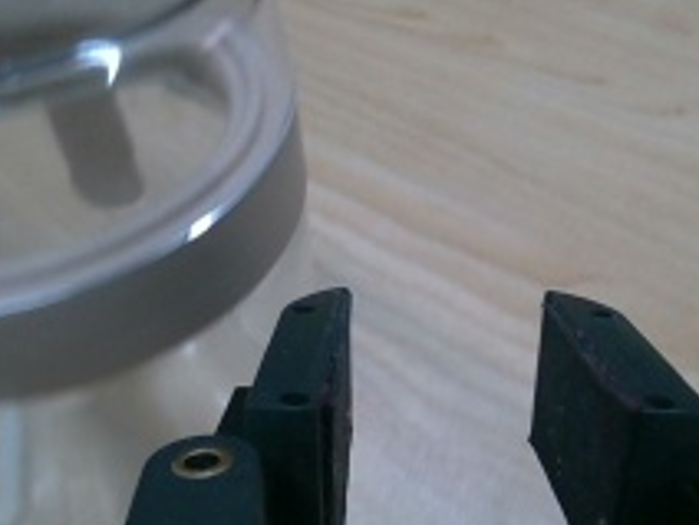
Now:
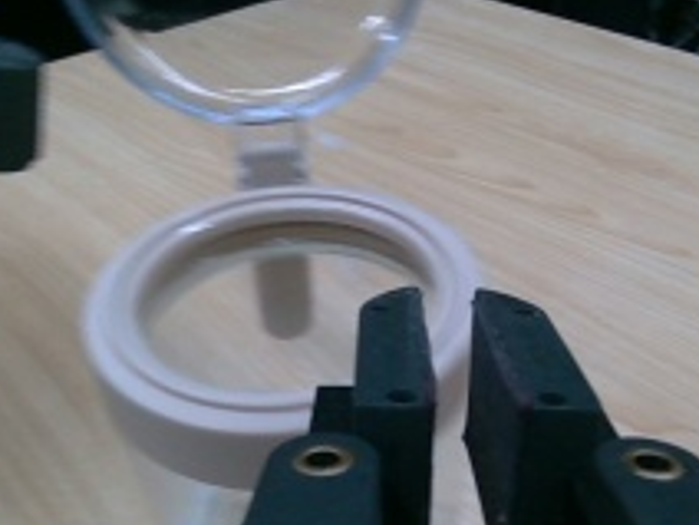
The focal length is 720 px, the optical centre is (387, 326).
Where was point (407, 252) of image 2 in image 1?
[200, 63]
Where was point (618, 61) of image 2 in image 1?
out of view
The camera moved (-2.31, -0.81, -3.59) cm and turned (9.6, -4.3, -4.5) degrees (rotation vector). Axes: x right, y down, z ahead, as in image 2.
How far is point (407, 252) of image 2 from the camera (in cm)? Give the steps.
Match in image 1: (200, 63)
Lens distortion: small
With the camera's turn undone = (200, 63) rotated by (-9.6, 4.3, 4.5) degrees = (279, 185)
Disparity in x = 279 - 407 = -128 px
Pixels from centre = 279 - 387 = -108 px
Depth = (focal length · move right - pixels from centre · move ahead) / disparity = (720 · (-2.31) - (-108) · (-3.59)) / (-128) = (-1663.2 - 387.72) / (-128) = -2050.92 / (-128) = 16.0 cm
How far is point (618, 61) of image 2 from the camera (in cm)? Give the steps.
Match in image 1: out of view, so can't triangulate
Depth ≈ 49.2 cm
